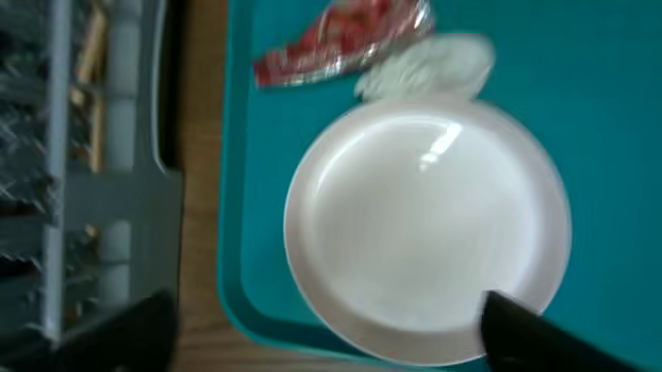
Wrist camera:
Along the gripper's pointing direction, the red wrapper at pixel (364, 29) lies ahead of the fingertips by 7.1 inches.
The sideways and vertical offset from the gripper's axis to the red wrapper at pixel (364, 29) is 0.9 inches to the right and 2.9 inches up.
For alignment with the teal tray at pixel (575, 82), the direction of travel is right.
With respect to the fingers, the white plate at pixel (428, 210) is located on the right.
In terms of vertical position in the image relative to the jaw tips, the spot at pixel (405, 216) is further up.
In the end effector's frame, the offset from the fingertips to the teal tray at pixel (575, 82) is 6.6 inches to the right, 1.6 inches up and 6.5 inches forward.
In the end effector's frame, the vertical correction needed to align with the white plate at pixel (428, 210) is 1.7 inches down.
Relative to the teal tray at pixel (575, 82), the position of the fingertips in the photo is lower.
